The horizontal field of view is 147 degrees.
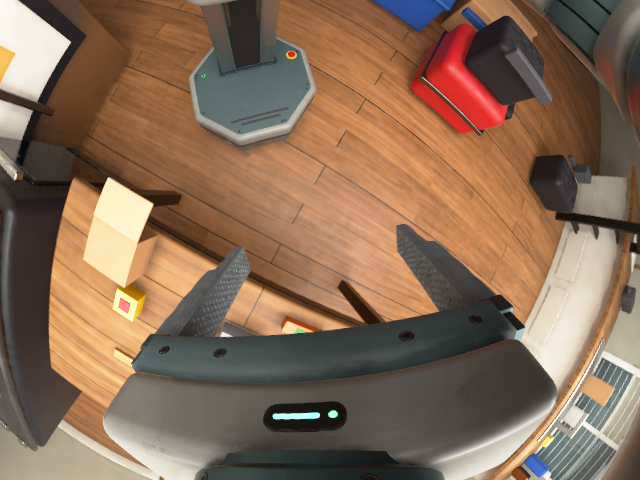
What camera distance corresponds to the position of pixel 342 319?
26.35 inches

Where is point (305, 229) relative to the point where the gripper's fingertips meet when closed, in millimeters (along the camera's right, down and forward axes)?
(-78, -63, 1119)

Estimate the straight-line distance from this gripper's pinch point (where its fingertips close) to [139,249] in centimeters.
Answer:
39.0

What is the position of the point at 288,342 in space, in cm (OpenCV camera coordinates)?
(-1.0, 3.2, 7.3)

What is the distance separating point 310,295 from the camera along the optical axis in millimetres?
1397

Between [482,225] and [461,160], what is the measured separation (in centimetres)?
51.7

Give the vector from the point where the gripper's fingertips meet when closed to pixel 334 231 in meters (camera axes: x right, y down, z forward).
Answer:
(0.078, -0.054, 1.154)

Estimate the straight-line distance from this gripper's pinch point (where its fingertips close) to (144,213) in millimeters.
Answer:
354

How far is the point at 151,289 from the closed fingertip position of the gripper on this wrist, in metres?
0.488

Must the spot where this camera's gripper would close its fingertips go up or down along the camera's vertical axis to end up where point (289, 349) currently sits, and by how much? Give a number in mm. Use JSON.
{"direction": "down", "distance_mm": 26}

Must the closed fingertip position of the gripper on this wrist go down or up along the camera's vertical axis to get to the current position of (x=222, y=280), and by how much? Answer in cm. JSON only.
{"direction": "down", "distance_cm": 1.9}

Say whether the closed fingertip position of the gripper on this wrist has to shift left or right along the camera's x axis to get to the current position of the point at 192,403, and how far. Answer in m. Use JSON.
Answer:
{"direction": "left", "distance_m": 0.034}

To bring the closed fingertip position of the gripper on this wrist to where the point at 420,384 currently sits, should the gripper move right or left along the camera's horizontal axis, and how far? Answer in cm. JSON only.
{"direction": "right", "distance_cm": 2.3}

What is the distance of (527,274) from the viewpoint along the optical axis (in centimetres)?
185.1

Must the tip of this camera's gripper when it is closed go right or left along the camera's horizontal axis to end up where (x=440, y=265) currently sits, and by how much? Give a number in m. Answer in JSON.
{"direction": "right", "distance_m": 0.065}

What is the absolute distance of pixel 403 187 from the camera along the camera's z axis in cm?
140.5

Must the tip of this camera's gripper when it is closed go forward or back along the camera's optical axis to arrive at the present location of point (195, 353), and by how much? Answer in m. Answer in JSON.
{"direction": "back", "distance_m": 0.138}

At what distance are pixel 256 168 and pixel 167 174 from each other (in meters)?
0.490

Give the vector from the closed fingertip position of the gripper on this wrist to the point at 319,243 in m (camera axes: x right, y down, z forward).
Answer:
(-0.003, 0.012, 1.148)

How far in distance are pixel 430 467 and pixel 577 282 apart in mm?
3067
